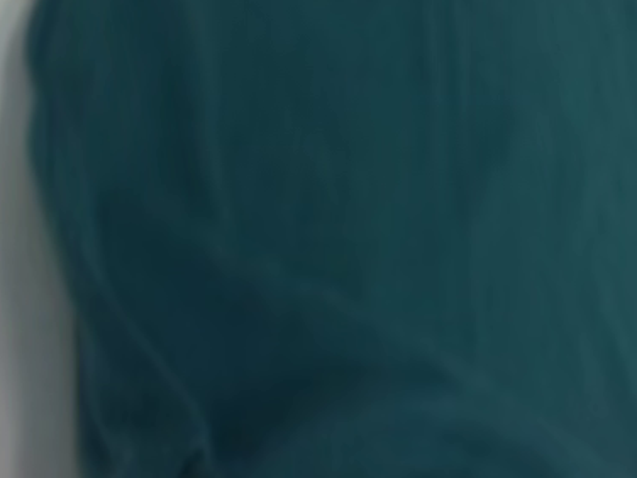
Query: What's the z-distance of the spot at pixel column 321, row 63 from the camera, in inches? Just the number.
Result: 13.9
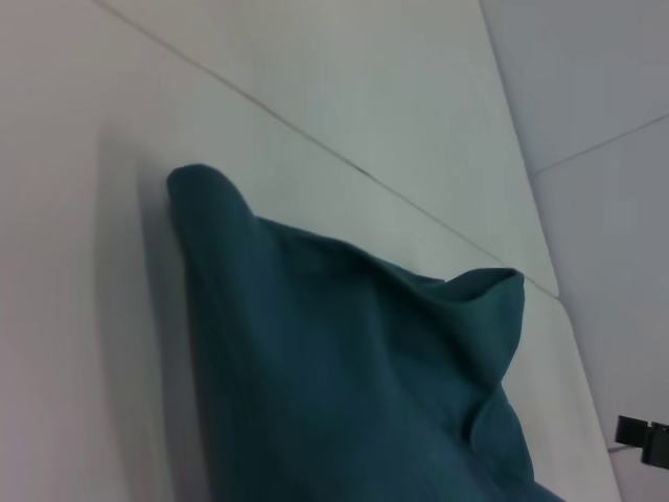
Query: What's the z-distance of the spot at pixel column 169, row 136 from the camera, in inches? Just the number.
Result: 12.1
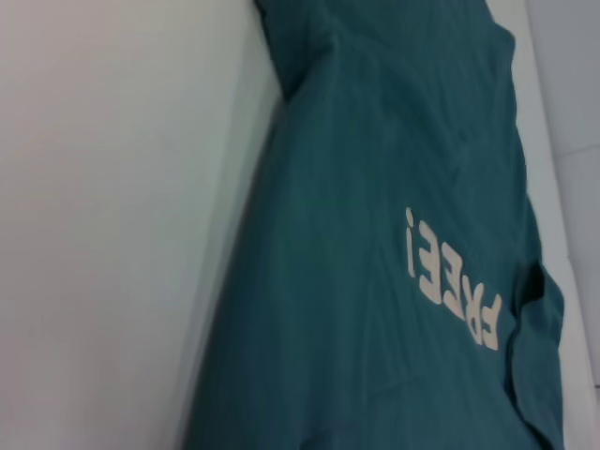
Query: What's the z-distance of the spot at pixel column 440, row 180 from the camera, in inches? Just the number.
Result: 16.9
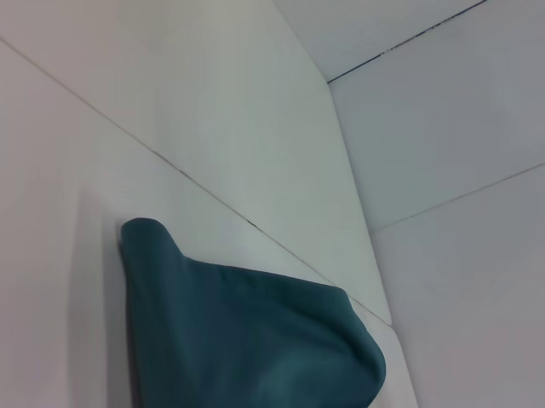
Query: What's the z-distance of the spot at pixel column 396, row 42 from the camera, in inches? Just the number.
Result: 42.4
